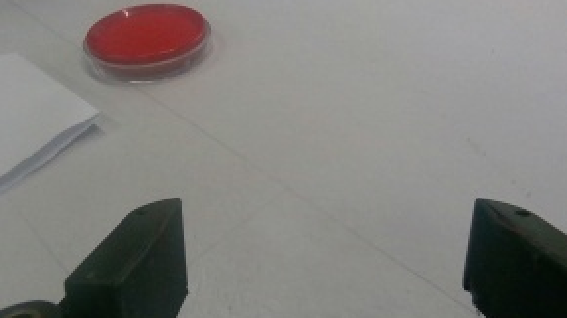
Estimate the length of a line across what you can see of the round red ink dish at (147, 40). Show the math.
Real size: about 7.5 cm
Opposite edges: (85, 43), (208, 43)
Size in the image = 208 - 85 = 123 px
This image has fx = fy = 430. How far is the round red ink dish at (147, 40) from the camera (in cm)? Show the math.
Distance = focal length * real size / size in the image = 430 * 7.5 / 123 = 26.2 cm
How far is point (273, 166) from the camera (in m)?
0.206
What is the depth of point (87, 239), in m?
0.178
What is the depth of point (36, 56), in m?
0.283
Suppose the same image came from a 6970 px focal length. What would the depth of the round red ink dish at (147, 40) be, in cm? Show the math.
Distance = focal length * real size / size in the image = 6970 * 7.5 / 123 = 425.0 cm
